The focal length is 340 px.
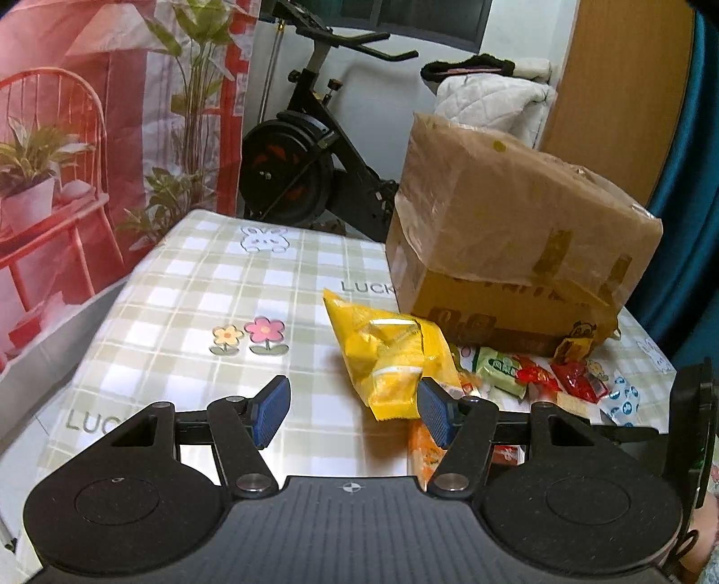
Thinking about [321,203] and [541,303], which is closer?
[541,303]

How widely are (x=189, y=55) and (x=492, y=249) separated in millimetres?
895

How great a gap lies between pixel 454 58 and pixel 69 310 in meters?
1.536

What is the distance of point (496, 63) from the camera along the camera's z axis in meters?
0.766

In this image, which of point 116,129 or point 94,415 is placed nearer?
point 94,415

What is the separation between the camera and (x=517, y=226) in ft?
0.894

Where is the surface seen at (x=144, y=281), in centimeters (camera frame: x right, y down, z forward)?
(-26.0, -2.6, 35.3)

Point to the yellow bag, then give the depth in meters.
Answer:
[391,355], 0.241 meters

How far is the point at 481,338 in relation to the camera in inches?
14.26

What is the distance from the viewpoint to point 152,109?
0.624 m

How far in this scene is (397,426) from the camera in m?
0.276

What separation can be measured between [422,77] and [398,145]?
0.384 meters

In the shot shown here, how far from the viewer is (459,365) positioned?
1.061ft

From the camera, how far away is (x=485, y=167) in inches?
9.52

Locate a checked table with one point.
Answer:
(193, 288)

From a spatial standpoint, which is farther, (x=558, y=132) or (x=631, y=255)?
(x=558, y=132)

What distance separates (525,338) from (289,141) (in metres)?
1.142

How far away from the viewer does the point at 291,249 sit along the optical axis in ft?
1.539

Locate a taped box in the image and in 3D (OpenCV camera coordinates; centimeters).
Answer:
(517,252), at (15.4, -4.8, 28.9)

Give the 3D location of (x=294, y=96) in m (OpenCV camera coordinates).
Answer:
(-0.233, -0.792, 1.094)
